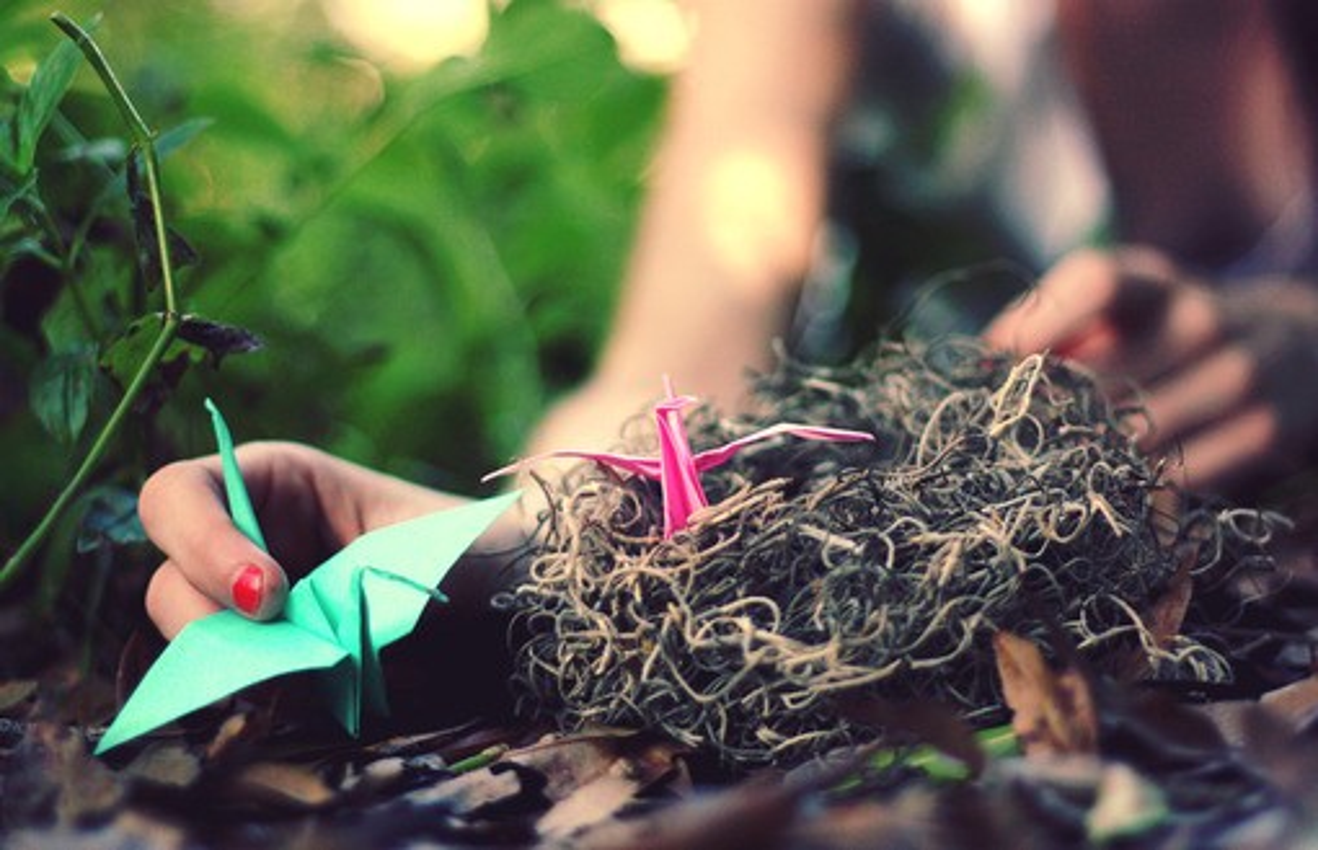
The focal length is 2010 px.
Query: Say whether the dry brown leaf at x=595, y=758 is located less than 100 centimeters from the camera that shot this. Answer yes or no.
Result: Yes.
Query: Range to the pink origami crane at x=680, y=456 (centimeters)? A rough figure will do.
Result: 52 centimeters.
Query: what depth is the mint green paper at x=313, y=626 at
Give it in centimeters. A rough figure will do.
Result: 50 centimeters.
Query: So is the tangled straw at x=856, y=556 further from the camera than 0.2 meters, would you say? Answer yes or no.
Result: Yes.
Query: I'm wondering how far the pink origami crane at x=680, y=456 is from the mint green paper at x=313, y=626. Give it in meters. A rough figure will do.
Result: 0.10 meters.
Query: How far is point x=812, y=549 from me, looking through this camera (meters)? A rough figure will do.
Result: 0.51 meters.
